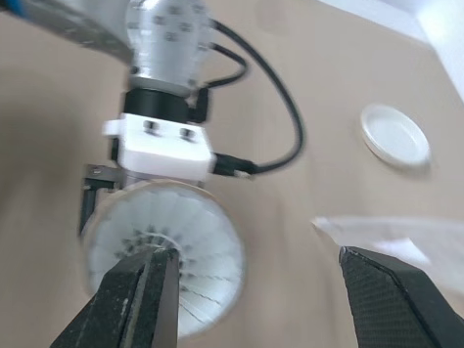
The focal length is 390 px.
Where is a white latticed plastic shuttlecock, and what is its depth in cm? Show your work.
Position in the image: (169, 214)
Opposite edges: (93, 216), (240, 287)
Size in pixels = √((240 − 93)² + (287 − 216)²) = 163 px
Real size ≈ 7.2 cm
Distance = focal length × real size ÷ size in pixels = 390 × 7.2 ÷ 163 = 17.2 cm
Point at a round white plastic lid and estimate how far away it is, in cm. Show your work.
Position in the image: (392, 134)
Opposite edges: (361, 116), (428, 160)
Size in pixels = √((428 − 361)² + (160 − 116)²) = 80 px
Real size ≈ 10.9 cm
Distance = focal length × real size ÷ size in pixels = 390 × 10.9 ÷ 80 = 53.1 cm
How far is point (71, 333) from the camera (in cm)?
6.3
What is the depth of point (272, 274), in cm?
34.5
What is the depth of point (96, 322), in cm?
6.4
